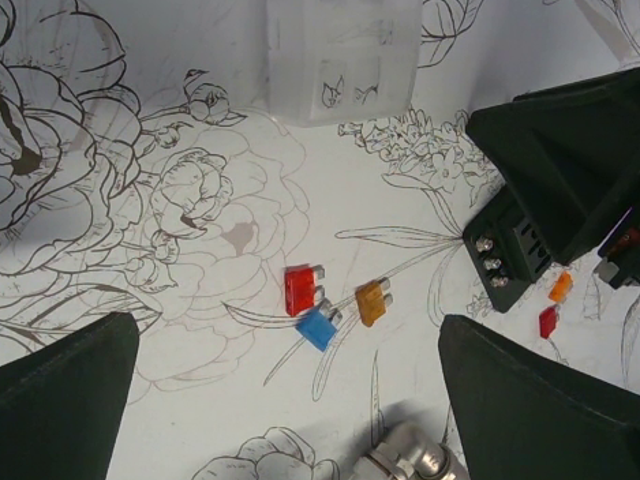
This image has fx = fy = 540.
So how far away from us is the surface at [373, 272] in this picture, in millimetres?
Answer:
248 millimetres
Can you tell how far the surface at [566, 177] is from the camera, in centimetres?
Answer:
21.1 centimetres
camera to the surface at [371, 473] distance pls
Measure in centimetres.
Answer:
27.1 centimetres
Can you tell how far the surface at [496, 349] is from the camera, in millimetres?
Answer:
112 millimetres
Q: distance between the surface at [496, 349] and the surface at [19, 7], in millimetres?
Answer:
148 millimetres
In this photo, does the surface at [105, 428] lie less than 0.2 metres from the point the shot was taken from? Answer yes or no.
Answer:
yes
